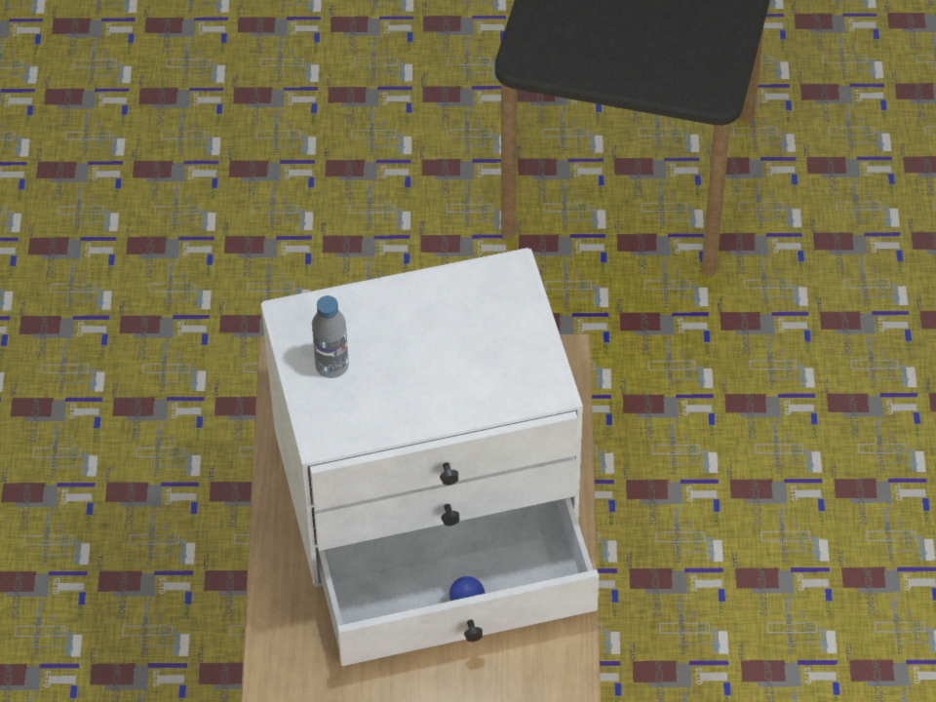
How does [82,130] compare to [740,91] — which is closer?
[740,91]

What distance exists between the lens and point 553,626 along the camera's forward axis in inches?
172.92

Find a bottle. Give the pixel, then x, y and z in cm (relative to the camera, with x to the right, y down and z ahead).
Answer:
[330,338], at (-19.2, -1.7, 417.8)

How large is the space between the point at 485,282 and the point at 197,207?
4.614 ft

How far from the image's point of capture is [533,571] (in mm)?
4436

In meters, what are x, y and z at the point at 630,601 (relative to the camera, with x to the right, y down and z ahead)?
(0.277, 0.427, 5.130)

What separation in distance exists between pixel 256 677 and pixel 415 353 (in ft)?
1.73

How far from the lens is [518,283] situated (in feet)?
14.28

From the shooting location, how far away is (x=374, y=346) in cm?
428.7

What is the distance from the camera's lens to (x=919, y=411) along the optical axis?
5354 mm

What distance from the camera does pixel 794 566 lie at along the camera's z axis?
516.7 cm

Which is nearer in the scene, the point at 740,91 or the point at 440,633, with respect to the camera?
the point at 440,633

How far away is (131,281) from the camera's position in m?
5.54

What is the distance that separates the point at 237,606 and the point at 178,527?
0.19m

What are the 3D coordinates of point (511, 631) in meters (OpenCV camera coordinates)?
(0.063, 0.410, 4.388)

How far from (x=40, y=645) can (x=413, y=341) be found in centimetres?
114.9

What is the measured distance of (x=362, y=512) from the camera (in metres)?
4.28

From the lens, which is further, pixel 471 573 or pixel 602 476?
pixel 602 476
